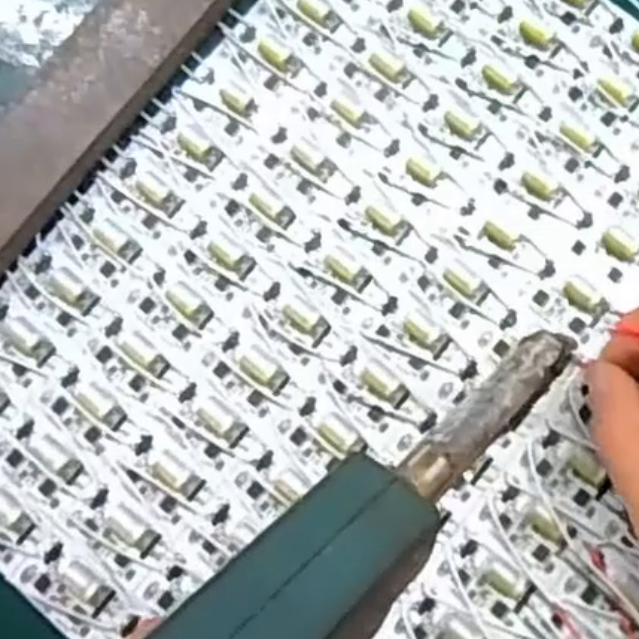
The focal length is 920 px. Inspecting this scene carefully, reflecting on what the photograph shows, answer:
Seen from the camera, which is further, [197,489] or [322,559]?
[197,489]

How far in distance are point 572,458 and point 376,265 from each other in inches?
3.63

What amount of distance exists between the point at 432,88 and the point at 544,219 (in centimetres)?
6.2

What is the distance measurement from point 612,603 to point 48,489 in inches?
7.48

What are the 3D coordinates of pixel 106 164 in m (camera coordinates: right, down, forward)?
(-0.078, -0.057, 0.335)

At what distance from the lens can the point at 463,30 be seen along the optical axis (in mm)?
330

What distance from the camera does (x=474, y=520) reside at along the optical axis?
32.0cm

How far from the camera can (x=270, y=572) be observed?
7.95 inches

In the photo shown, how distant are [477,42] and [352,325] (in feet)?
0.374

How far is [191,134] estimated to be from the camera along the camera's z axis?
1.084 ft

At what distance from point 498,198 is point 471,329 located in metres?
0.048

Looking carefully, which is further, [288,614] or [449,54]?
[449,54]

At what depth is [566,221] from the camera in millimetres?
325

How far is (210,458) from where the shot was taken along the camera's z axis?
325mm

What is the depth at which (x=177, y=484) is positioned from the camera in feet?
1.058

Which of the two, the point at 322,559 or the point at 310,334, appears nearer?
the point at 322,559

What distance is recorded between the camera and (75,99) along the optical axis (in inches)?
12.77

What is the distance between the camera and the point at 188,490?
1.060 feet

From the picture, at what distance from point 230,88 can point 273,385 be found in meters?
0.108

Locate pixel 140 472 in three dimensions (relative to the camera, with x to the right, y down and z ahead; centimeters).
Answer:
(-6.0, 5.0, 32.5)

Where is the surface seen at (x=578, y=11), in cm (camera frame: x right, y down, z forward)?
(9.7, -11.5, 32.9)
